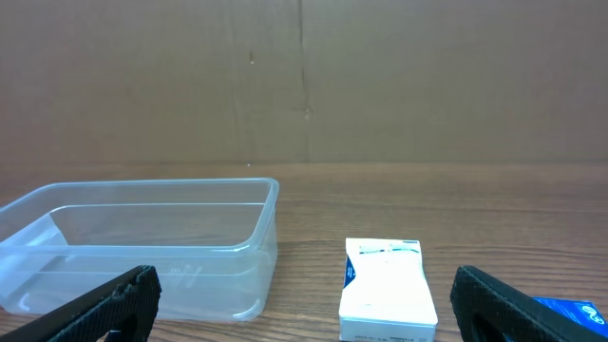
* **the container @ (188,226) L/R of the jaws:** left
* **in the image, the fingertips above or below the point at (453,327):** above
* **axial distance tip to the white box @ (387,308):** 11.6 cm
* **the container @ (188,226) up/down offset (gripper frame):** down by 16.8 cm
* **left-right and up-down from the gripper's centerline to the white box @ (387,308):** right by 7.2 cm / down by 14.4 cm
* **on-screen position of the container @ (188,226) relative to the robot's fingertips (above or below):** above
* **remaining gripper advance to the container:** 26.9 cm
